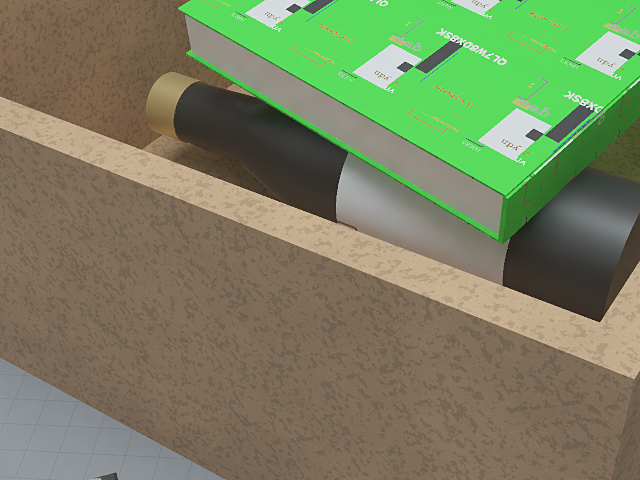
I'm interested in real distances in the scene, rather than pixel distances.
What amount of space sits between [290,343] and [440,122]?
12.0 centimetres

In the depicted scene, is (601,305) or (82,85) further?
(82,85)

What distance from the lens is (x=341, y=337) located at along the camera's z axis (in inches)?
10.88

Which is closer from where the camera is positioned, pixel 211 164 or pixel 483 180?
pixel 483 180

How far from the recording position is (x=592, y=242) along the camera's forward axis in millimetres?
367

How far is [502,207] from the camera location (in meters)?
0.351

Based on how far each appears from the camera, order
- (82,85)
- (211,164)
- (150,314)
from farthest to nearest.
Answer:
(211,164)
(82,85)
(150,314)

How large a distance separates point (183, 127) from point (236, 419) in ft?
0.600

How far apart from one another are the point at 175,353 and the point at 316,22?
6.23 inches

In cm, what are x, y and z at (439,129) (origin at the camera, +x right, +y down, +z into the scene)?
(4.3, -4.0, 37.0)

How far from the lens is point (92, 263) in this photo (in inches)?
12.93

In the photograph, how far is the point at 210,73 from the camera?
54.4cm

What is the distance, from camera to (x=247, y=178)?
0.494m

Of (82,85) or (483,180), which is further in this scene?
(82,85)

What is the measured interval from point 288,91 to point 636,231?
0.144 m

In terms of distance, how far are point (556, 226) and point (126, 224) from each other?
0.522ft

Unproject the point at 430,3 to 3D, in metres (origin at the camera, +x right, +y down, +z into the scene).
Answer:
(0.045, -0.097, 0.421)

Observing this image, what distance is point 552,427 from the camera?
24.9 centimetres

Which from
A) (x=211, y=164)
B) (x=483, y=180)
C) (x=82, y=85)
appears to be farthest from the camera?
(x=211, y=164)

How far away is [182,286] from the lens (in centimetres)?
30.6

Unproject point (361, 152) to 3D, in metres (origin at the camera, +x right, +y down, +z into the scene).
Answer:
(0.016, -0.034, 0.397)

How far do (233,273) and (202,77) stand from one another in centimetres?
27.1

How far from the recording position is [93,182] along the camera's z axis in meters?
0.303
